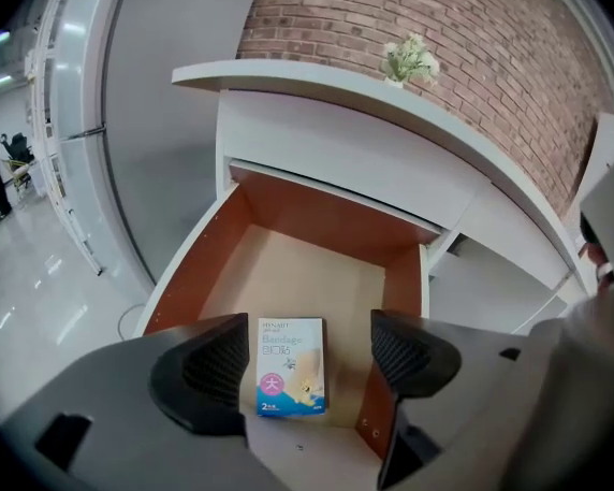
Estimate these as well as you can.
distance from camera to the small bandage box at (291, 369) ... 0.190 m
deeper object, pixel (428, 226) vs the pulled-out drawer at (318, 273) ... the pulled-out drawer at (318, 273)
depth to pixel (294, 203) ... 0.219 m
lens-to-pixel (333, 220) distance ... 0.224 m
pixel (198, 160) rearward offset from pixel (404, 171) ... 0.377 m
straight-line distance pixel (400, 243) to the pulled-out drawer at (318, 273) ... 0.141 m
